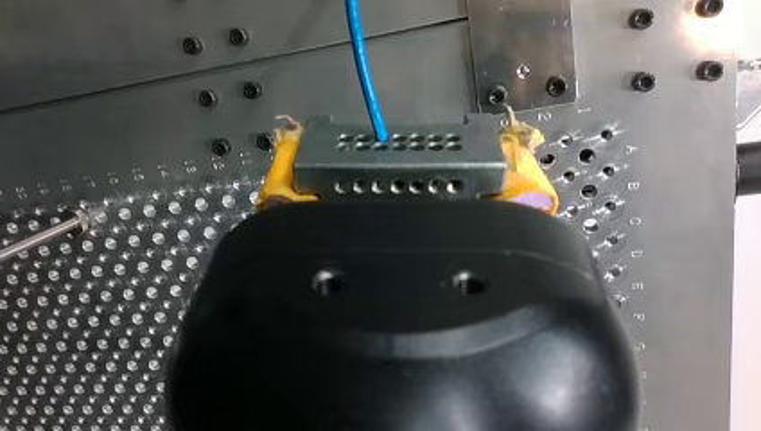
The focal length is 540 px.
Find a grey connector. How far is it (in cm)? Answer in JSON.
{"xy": [401, 176], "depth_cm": 12.0}
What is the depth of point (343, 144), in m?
0.128
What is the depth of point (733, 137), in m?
0.277
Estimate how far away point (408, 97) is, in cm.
30.6
